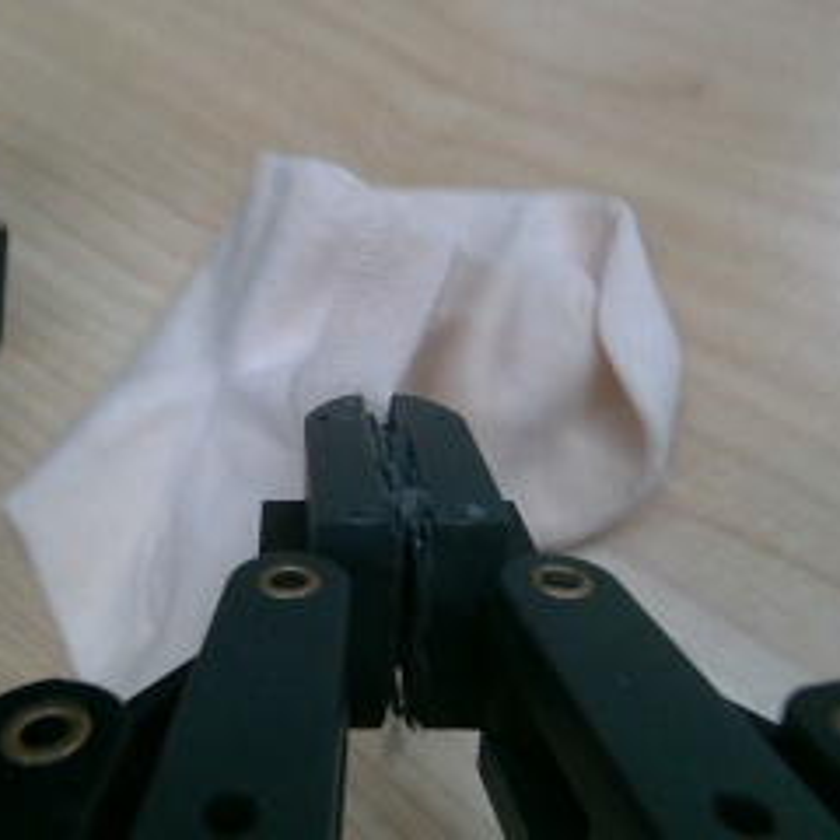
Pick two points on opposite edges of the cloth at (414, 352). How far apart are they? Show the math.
Real size ≈ 12.9 cm
Edges: (19, 487), (649, 273)
Apparent size = sqrt((649 - 19)^2 + (487 - 273)^2) = 665 px
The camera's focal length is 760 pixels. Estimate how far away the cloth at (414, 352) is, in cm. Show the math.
Distance from the camera = focal length * real size / apparent size = 760 * 12.9 / 665 = 14.7 cm
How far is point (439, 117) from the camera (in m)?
0.182
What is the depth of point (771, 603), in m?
0.123
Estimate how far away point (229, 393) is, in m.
0.135
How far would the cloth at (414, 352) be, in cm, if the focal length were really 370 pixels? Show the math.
Distance from the camera = focal length * real size / apparent size = 370 * 12.9 / 665 = 7.2 cm
